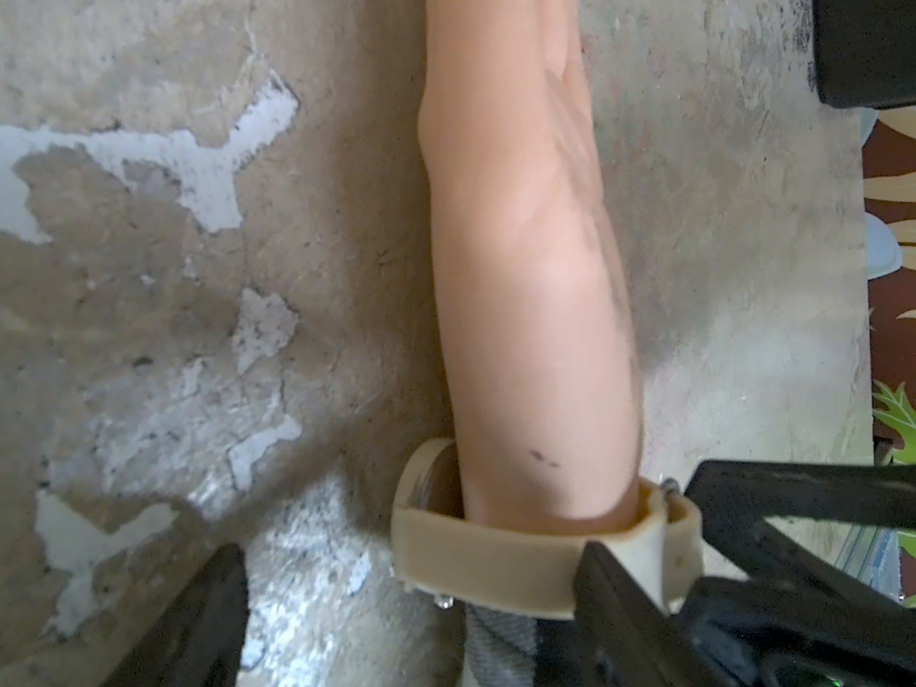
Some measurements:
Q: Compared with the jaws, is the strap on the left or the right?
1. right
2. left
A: 1. right
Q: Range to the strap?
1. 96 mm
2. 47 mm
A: 1. 96 mm
